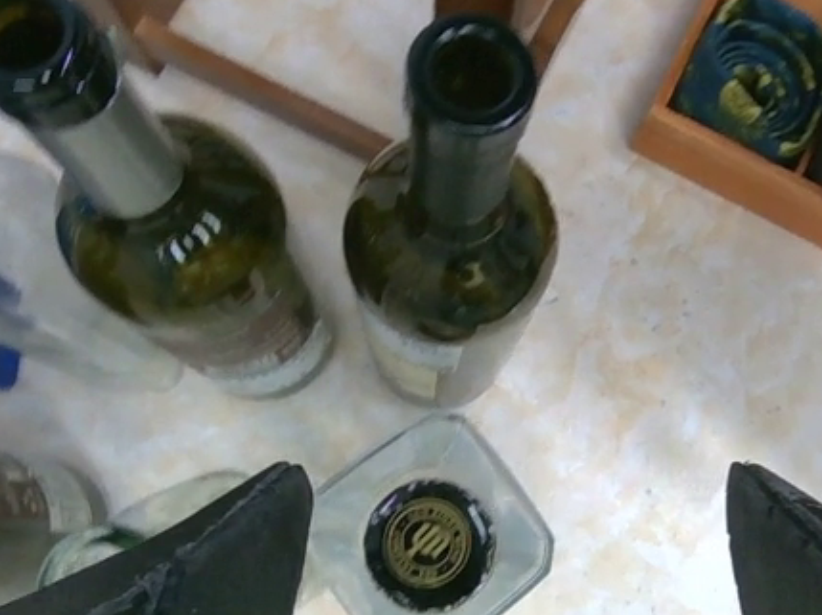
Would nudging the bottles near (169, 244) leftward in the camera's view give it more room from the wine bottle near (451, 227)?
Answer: yes
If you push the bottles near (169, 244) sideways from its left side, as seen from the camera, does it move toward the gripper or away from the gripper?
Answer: toward the gripper
